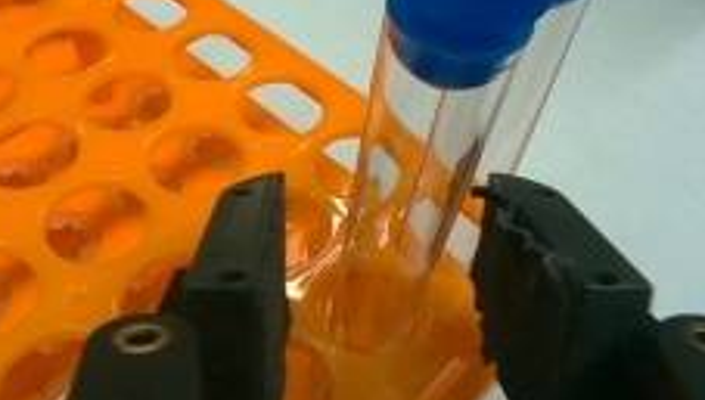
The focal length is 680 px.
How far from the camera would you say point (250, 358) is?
0.072 meters
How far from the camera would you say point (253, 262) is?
0.075 meters
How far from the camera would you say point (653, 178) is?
0.209 meters
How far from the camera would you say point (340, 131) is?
0.139 meters
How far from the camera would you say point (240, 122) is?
0.137 meters
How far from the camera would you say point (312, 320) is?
0.110 meters
